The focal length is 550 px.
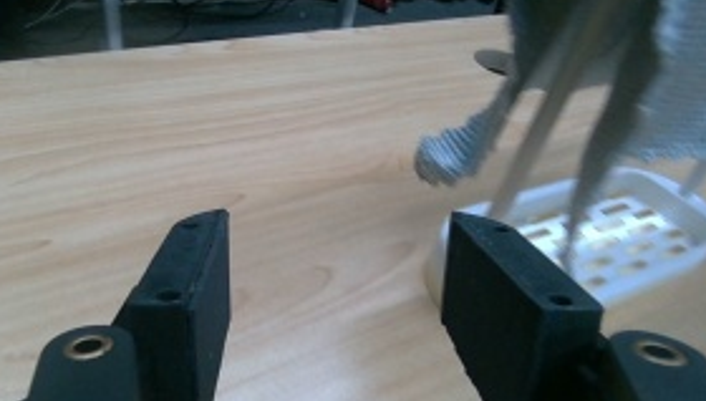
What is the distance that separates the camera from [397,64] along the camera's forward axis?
44.1 cm

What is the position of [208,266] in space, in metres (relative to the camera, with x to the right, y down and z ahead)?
(-0.022, 0.010, 0.080)

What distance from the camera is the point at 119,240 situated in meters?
0.246

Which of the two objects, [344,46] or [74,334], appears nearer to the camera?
[74,334]

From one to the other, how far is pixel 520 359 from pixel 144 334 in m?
0.051

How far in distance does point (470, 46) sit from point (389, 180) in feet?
0.732

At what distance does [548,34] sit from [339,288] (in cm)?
13.6

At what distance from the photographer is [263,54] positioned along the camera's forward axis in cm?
41.5

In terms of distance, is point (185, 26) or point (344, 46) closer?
point (344, 46)

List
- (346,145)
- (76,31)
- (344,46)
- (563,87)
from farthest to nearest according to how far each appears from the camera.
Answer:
(76,31)
(344,46)
(346,145)
(563,87)

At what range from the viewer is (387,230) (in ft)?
0.953

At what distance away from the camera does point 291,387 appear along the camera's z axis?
0.209 meters

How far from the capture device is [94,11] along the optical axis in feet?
5.531

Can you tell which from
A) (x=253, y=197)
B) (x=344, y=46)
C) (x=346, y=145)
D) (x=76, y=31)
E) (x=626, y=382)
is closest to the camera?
(x=626, y=382)

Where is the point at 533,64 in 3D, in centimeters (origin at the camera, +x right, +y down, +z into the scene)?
(5.5, -4.2, 18.0)

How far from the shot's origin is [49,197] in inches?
10.13

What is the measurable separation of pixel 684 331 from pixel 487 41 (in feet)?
1.025

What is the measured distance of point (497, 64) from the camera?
1.571ft

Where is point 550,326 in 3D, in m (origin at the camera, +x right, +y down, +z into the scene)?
(0.025, 0.016, 0.073)

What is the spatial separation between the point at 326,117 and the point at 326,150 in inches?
1.46

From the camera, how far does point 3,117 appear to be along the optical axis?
29.7 centimetres

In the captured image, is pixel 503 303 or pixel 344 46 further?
pixel 344 46

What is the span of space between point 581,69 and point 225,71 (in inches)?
10.45
